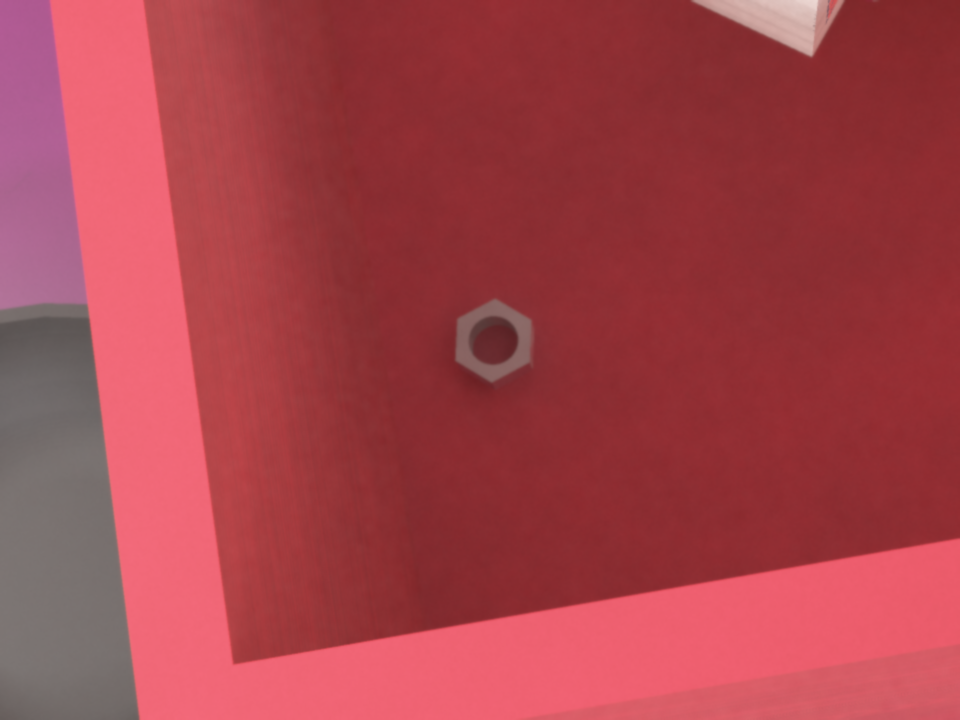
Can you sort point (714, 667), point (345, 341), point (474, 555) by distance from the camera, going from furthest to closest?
point (474, 555)
point (345, 341)
point (714, 667)

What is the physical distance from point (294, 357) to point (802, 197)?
0.563ft

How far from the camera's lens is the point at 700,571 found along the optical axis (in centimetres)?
48.0

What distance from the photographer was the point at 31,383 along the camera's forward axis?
0.495 m

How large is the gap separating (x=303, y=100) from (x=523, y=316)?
0.080 meters

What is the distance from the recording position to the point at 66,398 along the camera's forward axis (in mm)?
497

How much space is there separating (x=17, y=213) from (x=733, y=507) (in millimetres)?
176

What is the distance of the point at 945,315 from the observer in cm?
48.7

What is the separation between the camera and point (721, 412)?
487 millimetres

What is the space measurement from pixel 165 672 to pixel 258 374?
0.066 metres

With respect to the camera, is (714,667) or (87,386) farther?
(87,386)

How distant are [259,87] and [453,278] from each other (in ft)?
0.425

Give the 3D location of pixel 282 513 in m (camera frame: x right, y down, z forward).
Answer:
(-0.028, 0.022, 0.322)

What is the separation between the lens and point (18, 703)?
0.488 metres

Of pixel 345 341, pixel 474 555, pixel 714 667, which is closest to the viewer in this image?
pixel 714 667

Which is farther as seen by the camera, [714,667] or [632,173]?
[632,173]

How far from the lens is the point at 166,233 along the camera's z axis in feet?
0.917

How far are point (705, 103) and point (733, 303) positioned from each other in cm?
4.6

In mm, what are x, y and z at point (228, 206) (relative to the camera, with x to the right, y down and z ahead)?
(-36, -22, 324)

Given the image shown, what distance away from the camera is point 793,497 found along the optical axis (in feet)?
1.581

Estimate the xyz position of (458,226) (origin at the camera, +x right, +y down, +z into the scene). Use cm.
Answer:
(-0.5, -3.0, 50.2)

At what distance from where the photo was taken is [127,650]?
0.488 meters

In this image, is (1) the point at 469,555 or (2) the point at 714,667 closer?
(2) the point at 714,667
